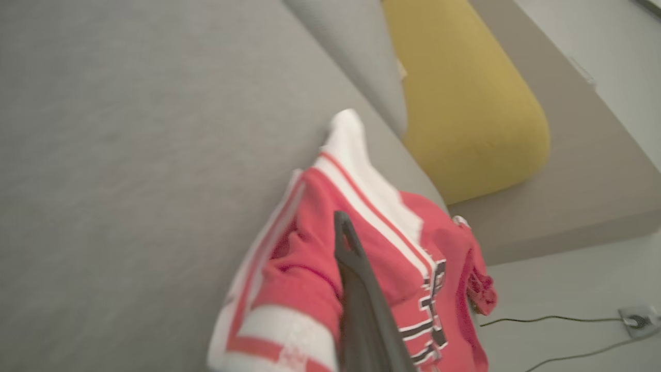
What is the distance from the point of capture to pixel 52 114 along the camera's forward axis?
0.288 feet

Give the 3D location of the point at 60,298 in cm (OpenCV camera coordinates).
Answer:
(-8.7, 3.3, 7.7)

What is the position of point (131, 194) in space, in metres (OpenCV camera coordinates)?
(-0.082, -0.001, 0.102)

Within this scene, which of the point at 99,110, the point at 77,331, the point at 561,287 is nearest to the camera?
the point at 77,331

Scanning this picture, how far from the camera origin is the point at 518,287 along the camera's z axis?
823 mm

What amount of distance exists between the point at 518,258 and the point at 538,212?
6.52 inches

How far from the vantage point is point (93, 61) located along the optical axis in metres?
0.104

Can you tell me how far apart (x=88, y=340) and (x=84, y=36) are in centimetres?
12.4

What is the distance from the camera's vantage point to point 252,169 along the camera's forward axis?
15.7 centimetres

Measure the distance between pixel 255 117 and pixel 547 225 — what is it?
2.892ft

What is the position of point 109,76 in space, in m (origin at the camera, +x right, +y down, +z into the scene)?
(-0.098, -0.054, 0.108)

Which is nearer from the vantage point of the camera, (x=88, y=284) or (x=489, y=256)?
(x=88, y=284)

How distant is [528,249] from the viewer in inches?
29.76

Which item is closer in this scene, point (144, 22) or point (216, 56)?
point (144, 22)

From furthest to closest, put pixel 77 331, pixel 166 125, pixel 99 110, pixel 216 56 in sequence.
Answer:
pixel 216 56 → pixel 166 125 → pixel 99 110 → pixel 77 331

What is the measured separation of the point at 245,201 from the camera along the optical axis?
14.5cm

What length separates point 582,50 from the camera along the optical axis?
1.048 m

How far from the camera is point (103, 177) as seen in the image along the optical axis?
95mm

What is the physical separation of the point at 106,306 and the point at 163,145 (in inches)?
2.81

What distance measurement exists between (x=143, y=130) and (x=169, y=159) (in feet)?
0.054

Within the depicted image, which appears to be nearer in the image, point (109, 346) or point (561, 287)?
point (109, 346)

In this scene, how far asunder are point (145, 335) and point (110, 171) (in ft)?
0.215

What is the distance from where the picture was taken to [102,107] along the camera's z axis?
0.102m
